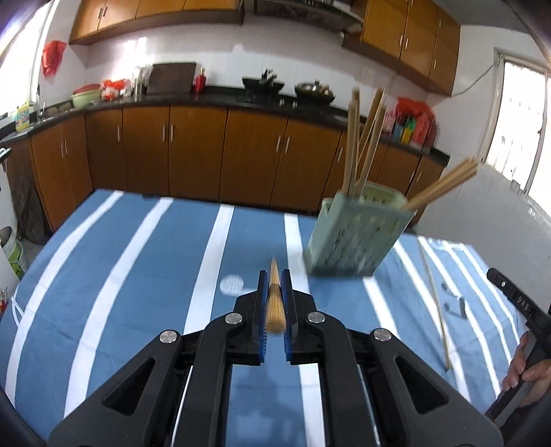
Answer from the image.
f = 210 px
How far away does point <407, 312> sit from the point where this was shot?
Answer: Approximately 11.1 inches.
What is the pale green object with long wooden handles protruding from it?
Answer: A utensil holder
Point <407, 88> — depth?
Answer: Approximately 60.7 inches.
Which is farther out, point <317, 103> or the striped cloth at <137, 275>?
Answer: Point <317, 103>.
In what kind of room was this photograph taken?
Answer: A kitchen
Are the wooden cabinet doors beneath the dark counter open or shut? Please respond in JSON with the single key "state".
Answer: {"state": "shut"}
